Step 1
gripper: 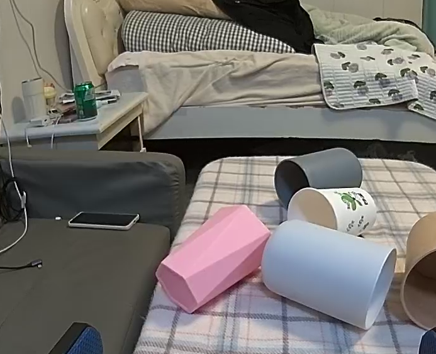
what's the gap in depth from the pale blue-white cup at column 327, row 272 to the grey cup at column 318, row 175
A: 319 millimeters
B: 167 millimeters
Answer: B
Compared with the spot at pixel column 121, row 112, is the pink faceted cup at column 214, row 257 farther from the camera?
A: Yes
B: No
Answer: B
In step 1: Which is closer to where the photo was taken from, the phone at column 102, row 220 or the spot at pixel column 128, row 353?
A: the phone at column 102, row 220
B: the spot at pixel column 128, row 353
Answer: B
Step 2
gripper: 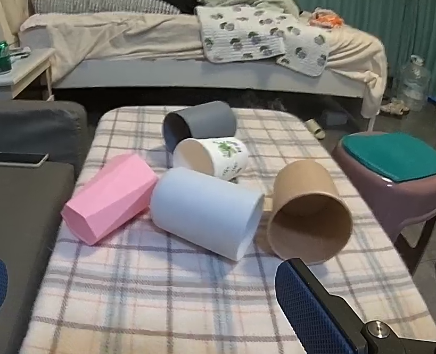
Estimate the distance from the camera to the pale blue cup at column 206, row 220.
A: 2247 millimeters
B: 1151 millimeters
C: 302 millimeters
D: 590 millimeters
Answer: C
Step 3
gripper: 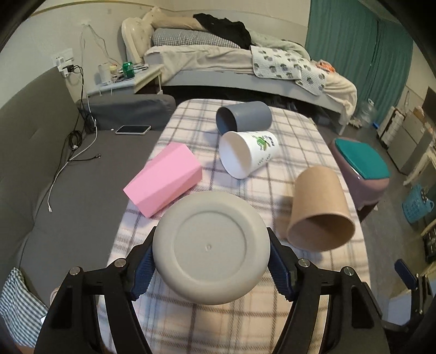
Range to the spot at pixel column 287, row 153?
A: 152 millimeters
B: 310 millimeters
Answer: B
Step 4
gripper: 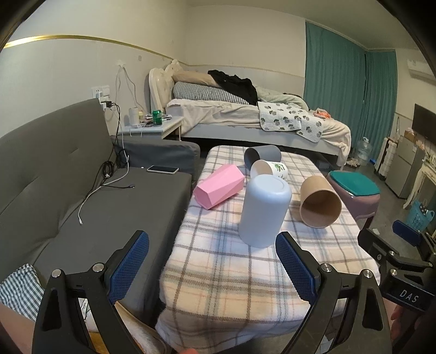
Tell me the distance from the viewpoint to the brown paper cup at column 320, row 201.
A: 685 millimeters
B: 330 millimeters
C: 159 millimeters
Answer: B
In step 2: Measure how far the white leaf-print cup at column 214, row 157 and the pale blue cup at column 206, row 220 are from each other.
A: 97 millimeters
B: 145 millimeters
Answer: A
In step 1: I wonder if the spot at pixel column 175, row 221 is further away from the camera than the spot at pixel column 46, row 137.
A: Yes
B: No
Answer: B
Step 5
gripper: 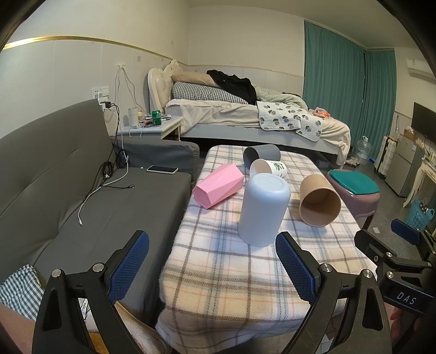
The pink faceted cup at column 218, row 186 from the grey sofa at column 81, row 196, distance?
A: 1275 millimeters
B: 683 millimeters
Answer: B
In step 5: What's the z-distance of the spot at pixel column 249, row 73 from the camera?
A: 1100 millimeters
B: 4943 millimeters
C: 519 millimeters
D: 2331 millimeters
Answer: D
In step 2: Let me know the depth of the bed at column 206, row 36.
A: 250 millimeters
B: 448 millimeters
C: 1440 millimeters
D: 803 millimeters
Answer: C
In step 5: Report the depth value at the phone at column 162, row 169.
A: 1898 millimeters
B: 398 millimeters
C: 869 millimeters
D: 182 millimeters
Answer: C
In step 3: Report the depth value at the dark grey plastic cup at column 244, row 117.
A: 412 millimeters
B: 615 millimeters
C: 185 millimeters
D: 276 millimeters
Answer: D
